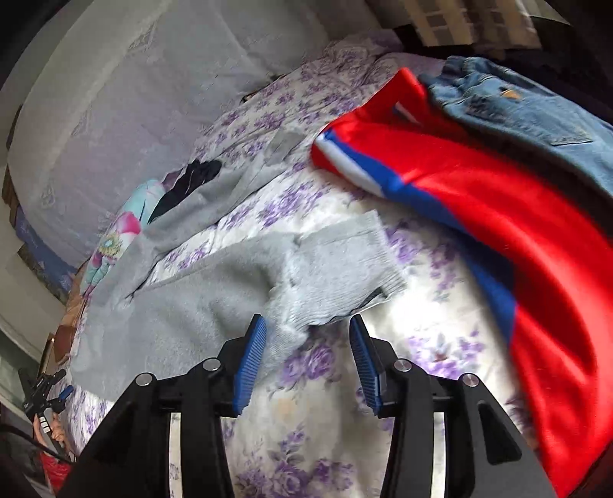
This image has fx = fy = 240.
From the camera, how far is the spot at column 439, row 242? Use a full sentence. The depth of the spot at column 439, row 242 is 0.139m.
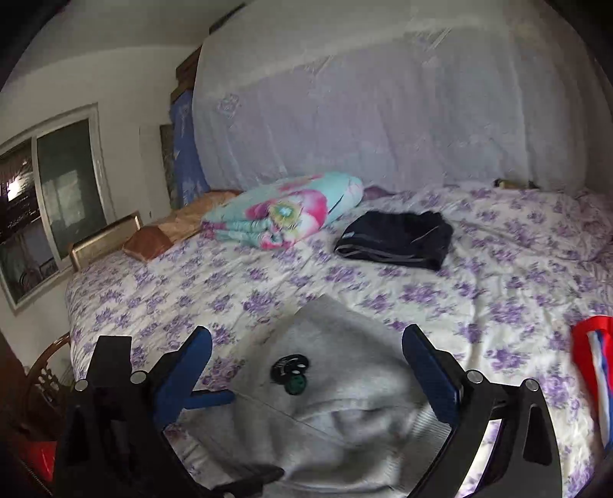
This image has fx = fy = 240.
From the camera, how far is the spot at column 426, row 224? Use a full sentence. The depth of the spot at column 426, row 224 is 0.485m.
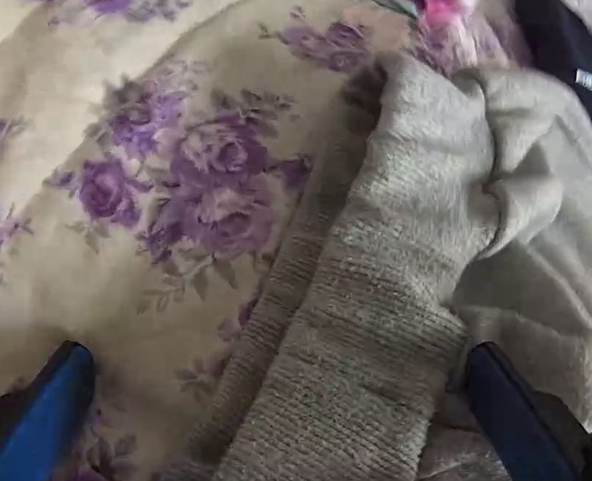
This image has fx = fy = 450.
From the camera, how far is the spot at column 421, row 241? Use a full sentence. The depth of the spot at column 421, row 241 is 0.110m.
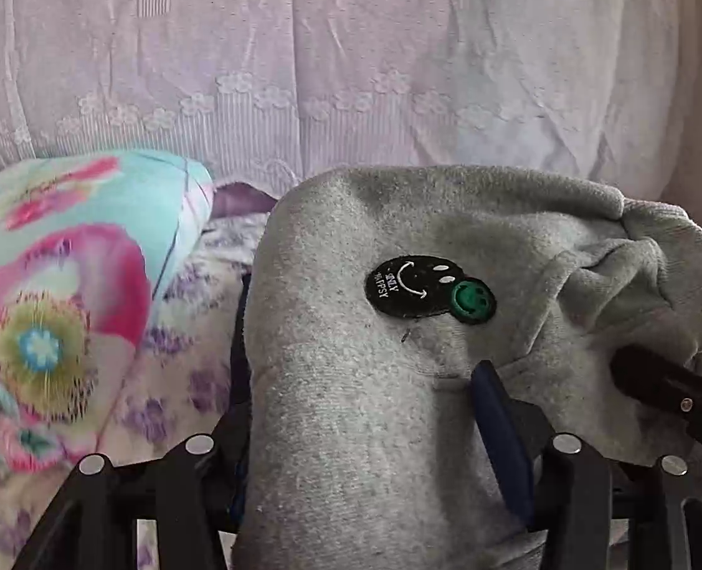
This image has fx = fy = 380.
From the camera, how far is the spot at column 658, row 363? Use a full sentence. The depth of the spot at column 658, row 363 is 0.106m.
